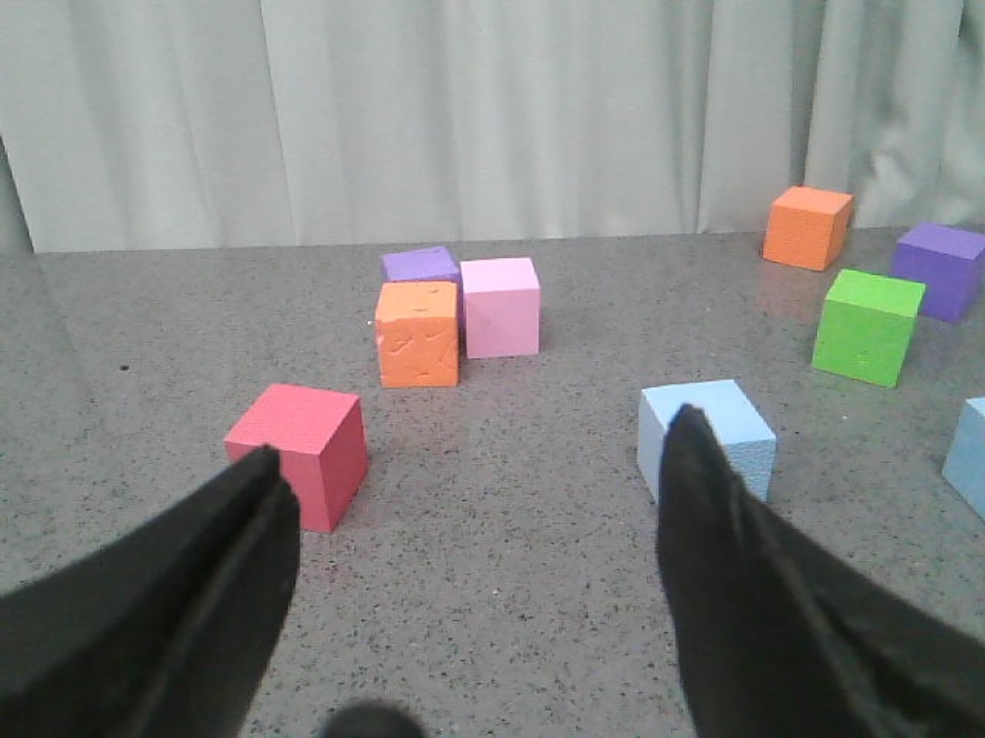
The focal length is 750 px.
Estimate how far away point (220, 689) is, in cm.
8.7
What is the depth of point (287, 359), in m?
0.629
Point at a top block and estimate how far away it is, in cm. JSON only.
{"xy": [808, 219], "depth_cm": 72.4}
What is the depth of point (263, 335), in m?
0.664
